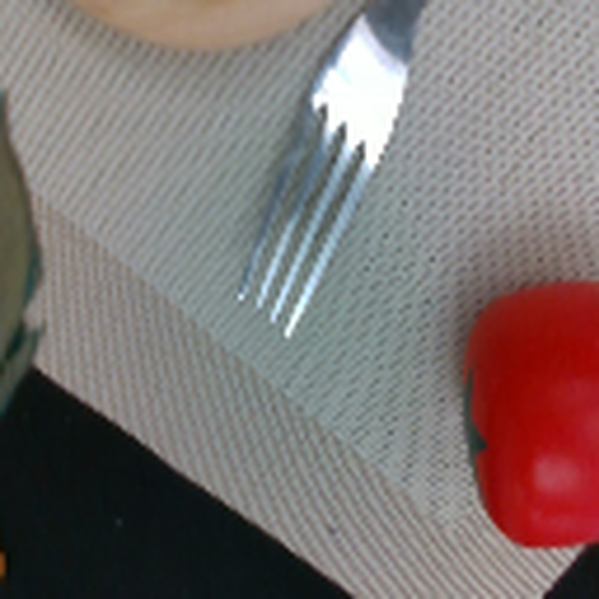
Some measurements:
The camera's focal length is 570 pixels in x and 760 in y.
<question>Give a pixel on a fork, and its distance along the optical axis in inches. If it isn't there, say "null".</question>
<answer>[325, 184], 6.1 inches</answer>
